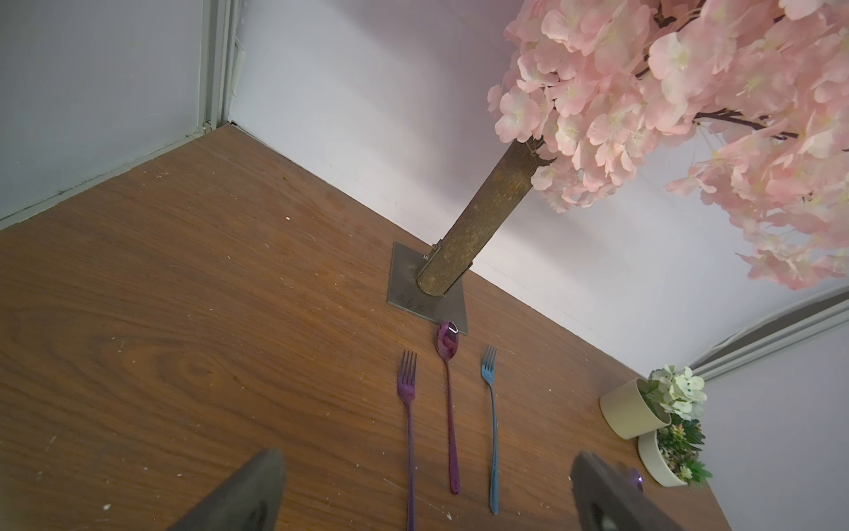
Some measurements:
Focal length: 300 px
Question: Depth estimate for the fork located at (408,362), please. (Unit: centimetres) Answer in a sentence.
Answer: Its depth is about 41 cm.

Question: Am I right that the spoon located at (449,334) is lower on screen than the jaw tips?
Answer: No.

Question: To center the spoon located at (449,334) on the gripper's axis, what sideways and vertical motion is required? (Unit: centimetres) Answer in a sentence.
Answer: It's 4 cm right and 18 cm down.

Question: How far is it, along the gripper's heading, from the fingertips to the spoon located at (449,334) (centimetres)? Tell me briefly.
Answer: 32 cm forward.

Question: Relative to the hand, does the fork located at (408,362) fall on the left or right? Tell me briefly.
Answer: My answer: left.

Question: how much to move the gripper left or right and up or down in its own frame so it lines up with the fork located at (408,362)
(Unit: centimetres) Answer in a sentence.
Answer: It's 2 cm left and 18 cm down.

